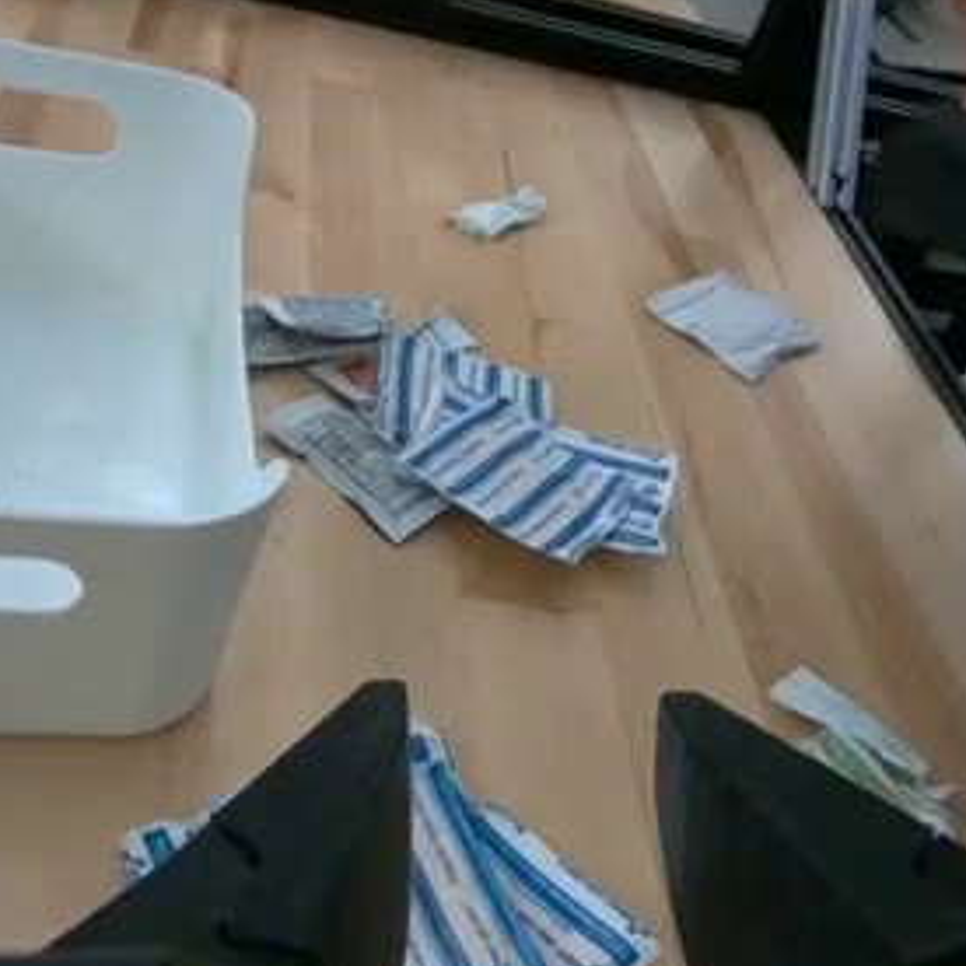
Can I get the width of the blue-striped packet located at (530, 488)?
Around 6.3 cm

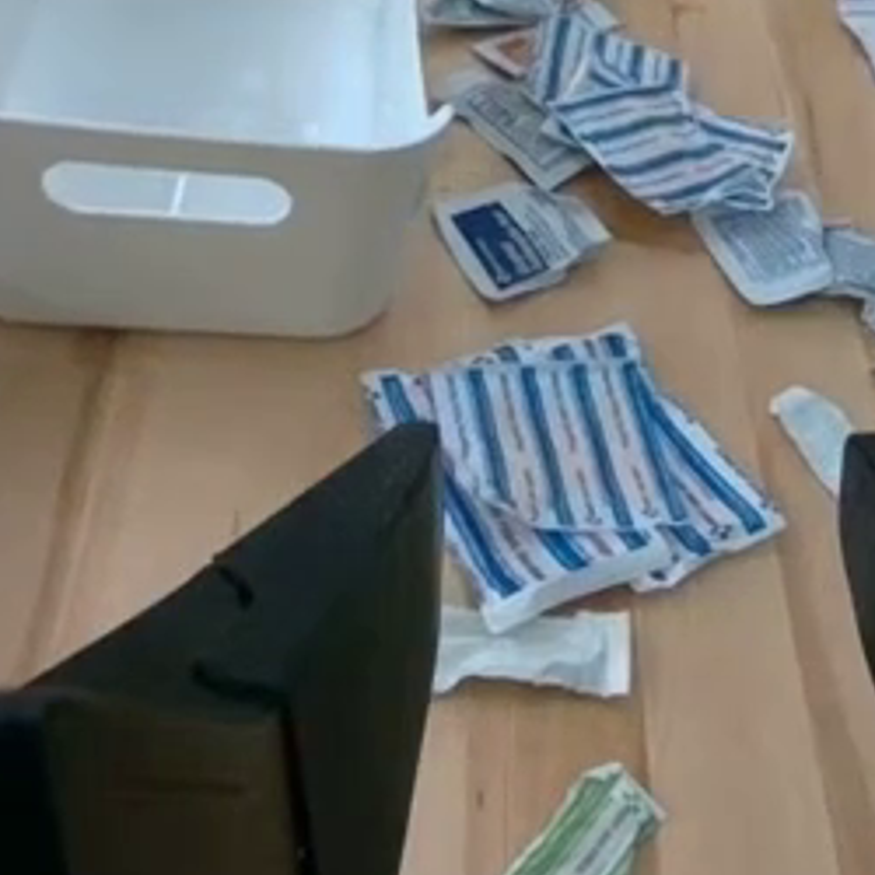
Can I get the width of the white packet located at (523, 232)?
Around 5.1 cm

